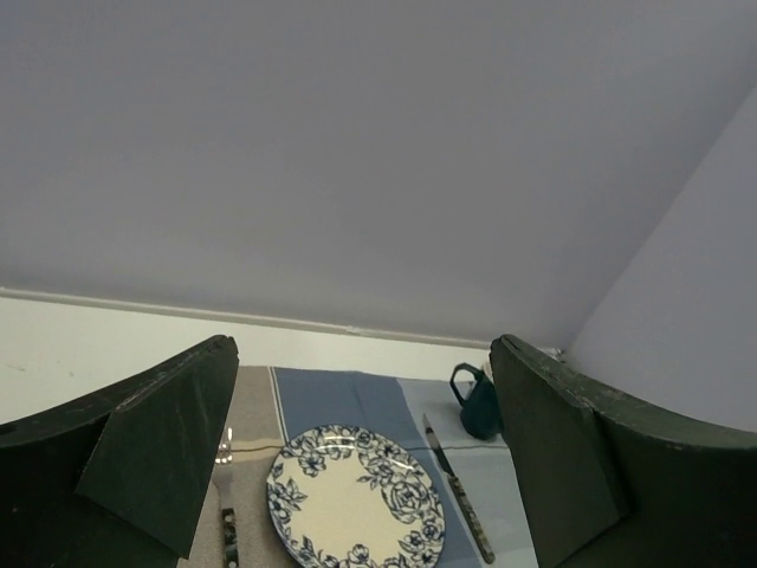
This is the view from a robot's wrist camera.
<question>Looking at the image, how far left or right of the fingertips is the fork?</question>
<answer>Left by 0.164 m.</answer>
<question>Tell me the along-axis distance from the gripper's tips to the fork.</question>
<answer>0.067 m.</answer>
